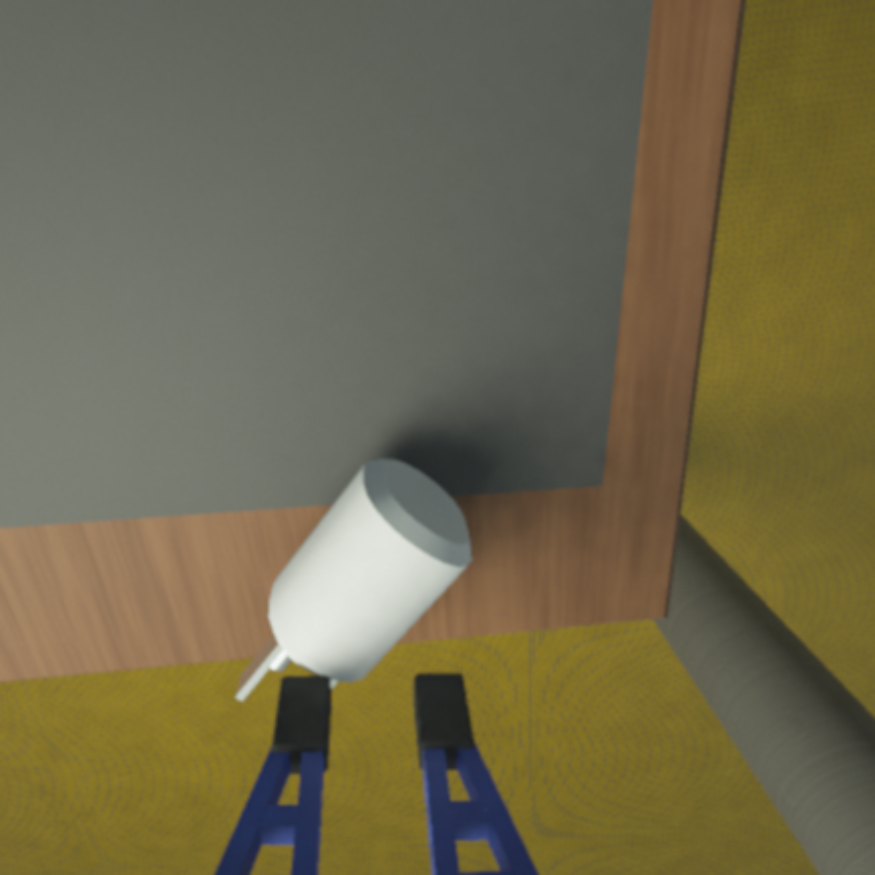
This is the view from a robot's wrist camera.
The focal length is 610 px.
Is the point at 9,461 sitting left or right of the fingertips? Use a full sentence.
Answer: In this image, the point at 9,461 sits on the gripper's left.
What is the separation between the fingertips and the point at 413,137 (m)? Round it. Use a full sentence.
Answer: From the end effector fingertips to the point at 413,137 it is 0.09 metres.
Relative to my fingertips, how far to the side is the point at 630,485 (m)? Round it. Use a full sentence.
Answer: The lateral offset of the point at 630,485 from the gripper fingertips is 0.05 metres to the right.
How far should I advance the hand so its fingertips are level with the point at 9,461 (m)? Round it. Use a full sentence.
Answer: Ignoring sideways offset, the point at 9,461 is ahead of the fingertips along the approach axis by 0.03 metres.
